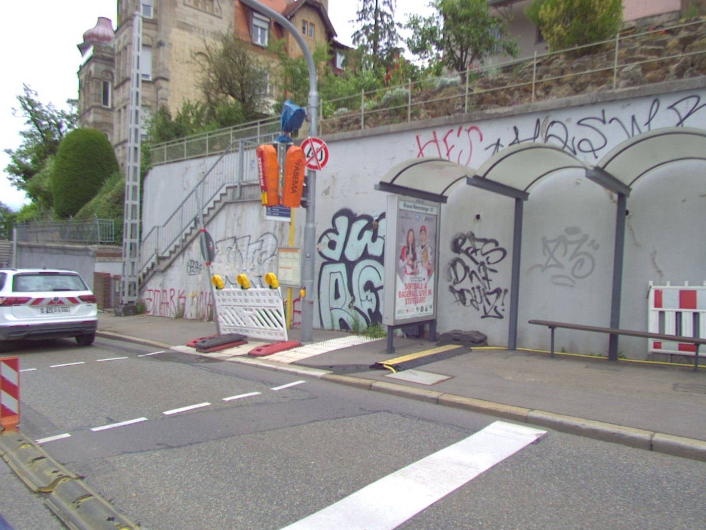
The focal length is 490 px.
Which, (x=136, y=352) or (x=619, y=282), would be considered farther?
(x=136, y=352)

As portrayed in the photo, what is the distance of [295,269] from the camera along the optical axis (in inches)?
431

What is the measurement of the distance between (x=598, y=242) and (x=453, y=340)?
2.72 m

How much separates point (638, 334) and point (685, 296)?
943 millimetres

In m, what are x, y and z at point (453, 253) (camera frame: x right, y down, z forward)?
(1.82, -0.21, 8.86)

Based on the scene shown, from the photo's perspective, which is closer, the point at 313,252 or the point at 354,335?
the point at 354,335

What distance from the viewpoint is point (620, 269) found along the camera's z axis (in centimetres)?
703

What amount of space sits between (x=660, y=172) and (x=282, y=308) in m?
6.29

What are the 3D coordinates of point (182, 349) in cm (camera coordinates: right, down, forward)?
(-333, 161, 983)

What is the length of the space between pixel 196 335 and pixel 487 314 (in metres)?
6.56

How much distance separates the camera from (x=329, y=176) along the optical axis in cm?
1100

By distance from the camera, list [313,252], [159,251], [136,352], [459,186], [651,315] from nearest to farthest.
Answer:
[651,315] < [459,186] < [136,352] < [313,252] < [159,251]

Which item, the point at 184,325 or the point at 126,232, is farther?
the point at 126,232

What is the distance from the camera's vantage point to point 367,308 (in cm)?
1002

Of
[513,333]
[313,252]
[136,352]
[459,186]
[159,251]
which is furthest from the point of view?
[159,251]

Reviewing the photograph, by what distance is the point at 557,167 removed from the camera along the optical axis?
773 centimetres

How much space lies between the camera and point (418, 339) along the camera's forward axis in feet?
29.6

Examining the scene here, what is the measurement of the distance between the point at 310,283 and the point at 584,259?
5.86 m

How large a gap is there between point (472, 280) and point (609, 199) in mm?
2528

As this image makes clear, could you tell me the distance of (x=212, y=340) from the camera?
9.47 metres

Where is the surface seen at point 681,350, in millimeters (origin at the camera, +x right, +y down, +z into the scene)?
(4458, 1120, 6498)

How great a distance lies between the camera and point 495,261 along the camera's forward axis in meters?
8.31

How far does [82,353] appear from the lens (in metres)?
10.0
